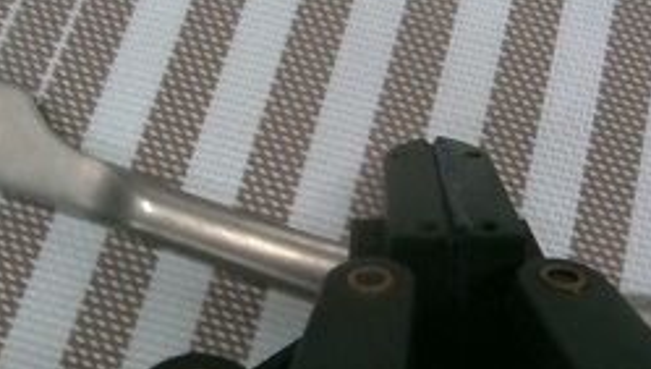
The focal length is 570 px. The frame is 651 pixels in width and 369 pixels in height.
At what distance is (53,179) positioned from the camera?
11.8 centimetres

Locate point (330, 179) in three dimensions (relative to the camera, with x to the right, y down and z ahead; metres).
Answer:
(0.001, -0.001, 0.117)

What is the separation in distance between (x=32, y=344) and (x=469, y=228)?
0.087m

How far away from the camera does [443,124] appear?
0.387 ft

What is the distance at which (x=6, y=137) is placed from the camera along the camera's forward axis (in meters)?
0.120

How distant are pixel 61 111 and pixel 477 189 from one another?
87 millimetres

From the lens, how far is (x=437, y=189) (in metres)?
0.084

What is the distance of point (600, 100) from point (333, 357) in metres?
0.090

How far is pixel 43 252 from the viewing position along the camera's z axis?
117mm

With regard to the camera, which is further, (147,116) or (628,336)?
(147,116)

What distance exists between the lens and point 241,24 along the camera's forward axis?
0.123 metres

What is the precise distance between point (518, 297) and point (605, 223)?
56mm

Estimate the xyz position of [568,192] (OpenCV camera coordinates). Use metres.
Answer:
(0.051, 0.002, 0.114)

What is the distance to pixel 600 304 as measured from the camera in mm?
64

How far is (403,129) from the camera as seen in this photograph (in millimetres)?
118

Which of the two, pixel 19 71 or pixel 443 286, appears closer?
pixel 443 286

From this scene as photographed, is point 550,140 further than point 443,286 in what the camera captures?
Yes

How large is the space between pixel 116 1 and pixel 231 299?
68 mm

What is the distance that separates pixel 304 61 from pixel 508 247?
65mm

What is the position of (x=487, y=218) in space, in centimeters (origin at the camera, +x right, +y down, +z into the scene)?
(2.2, 0.5, 7.7)

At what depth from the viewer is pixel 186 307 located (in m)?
0.114
